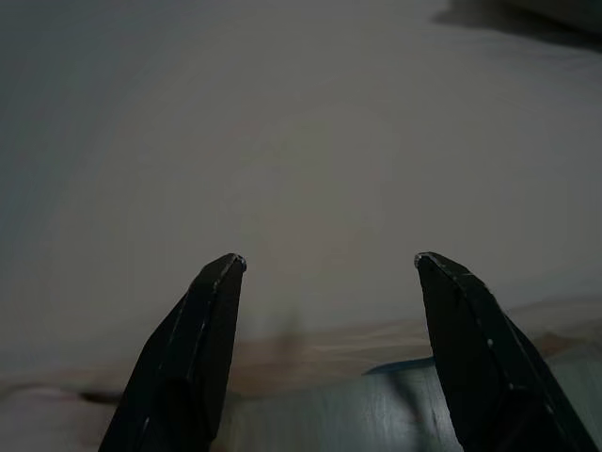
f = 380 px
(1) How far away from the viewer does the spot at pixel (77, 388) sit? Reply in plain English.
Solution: The spot at pixel (77, 388) is at a depth of 351 millimeters.
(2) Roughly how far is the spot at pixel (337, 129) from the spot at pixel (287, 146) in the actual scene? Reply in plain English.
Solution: Measured in 3D, the distance from the spot at pixel (337, 129) to the spot at pixel (287, 146) is 54 millimeters.
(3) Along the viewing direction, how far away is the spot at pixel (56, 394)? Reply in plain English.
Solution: From the viewpoint of this photo, the spot at pixel (56, 394) is 352 millimeters away.
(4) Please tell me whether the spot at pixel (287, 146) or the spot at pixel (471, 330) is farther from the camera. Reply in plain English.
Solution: Of the spot at pixel (287, 146) and the spot at pixel (471, 330), the one sitting further away is the spot at pixel (287, 146).
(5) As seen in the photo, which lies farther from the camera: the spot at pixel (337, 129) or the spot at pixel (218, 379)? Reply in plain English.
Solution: Checking the spot at pixel (337, 129) against the spot at pixel (218, 379), the farther from the camera turns out to be the spot at pixel (337, 129).
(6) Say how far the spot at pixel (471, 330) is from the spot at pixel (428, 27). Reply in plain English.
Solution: The estimated distance from the spot at pixel (428, 27) to the spot at pixel (471, 330) is 470 millimeters.
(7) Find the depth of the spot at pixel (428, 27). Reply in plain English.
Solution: From the viewpoint of this photo, the spot at pixel (428, 27) is 455 millimeters away.
